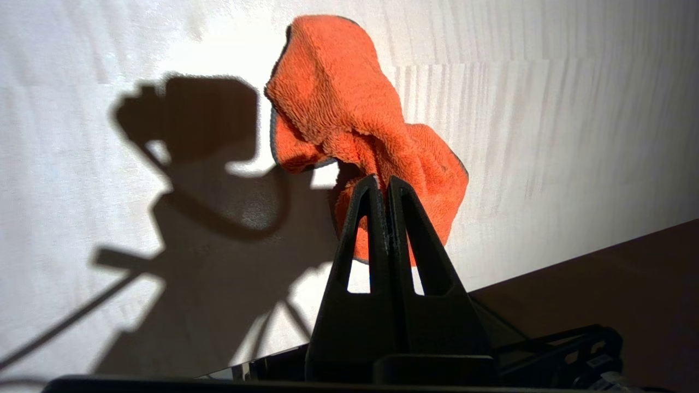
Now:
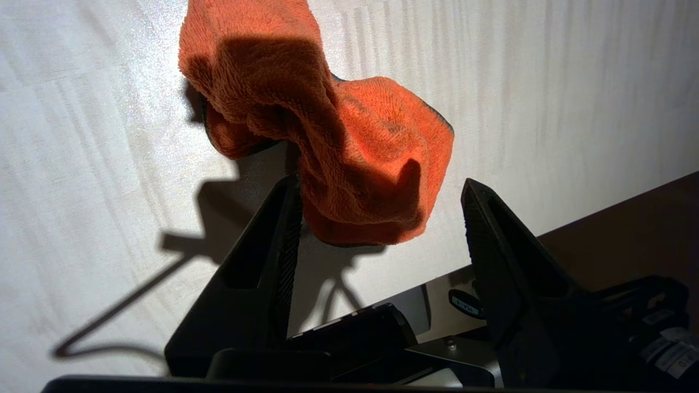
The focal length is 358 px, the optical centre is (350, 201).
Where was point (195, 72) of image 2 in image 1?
[292, 97]
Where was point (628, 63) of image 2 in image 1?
[596, 144]
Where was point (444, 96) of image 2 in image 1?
[461, 147]
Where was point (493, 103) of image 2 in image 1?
[497, 159]
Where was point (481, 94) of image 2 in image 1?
[489, 150]
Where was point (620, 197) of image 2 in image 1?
[582, 251]
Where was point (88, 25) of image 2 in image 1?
[197, 41]
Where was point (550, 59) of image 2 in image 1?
[542, 131]
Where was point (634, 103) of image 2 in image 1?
[598, 176]
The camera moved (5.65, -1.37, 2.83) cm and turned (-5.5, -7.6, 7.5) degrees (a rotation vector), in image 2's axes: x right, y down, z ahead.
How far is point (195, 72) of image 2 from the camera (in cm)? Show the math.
In image 1: (292, 97)
Lens distortion: small
With the camera's turn undone = (292, 97) rotated by (5.5, 7.6, -7.5) degrees = (323, 66)
Shift in x = 323 - 195 = 128 px
Pixels from centre = 323 - 350 = -27 px
Depth = (focal length × move right - pixels from centre × move ahead) / shift = (358 × 5.65 - (-27) × 2.83) / 128 = (2022.7 - (-76.41)) / 128 = 2099.11 / 128 = 16.4 cm
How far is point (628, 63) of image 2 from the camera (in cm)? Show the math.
In image 1: (596, 144)
Lens distortion: small
With the camera's turn undone = (596, 144) rotated by (5.5, 7.6, -7.5) degrees = (668, 60)
Shift in x = 668 - 628 = 40 px
Pixels from centre = 668 - 350 = 318 px
Depth = (focal length × move right - pixels from centre × move ahead) / shift = (358 × 5.65 - 318 × 2.83) / 40 = (2022.7 - 899.94) / 40 = 1122.76 / 40 = 28.1 cm
